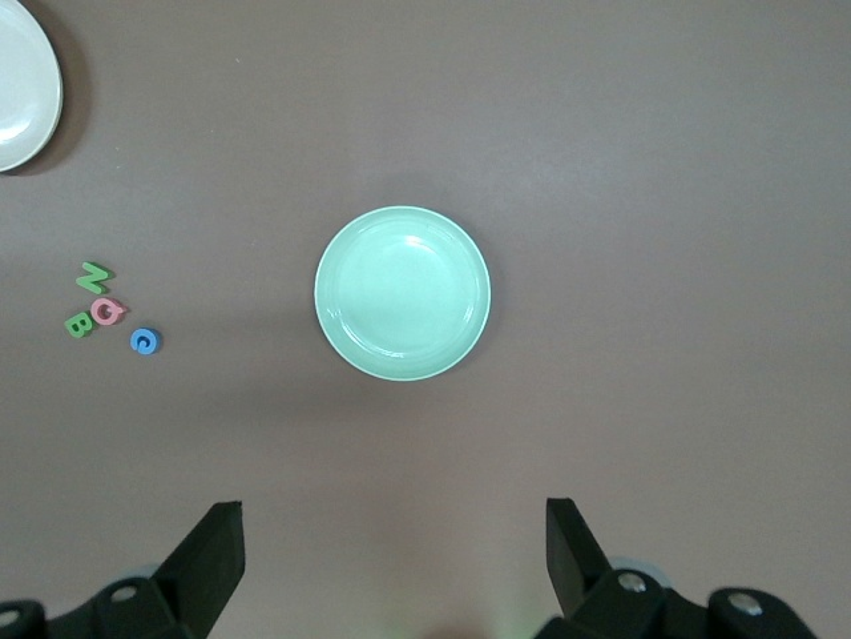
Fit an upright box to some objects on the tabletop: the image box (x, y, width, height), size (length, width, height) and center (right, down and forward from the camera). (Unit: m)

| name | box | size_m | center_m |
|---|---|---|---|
| mint green plate | [315, 206, 176, 175] | [0.193, 0.192, 0.020] | [-0.026, -0.029, 0.594] |

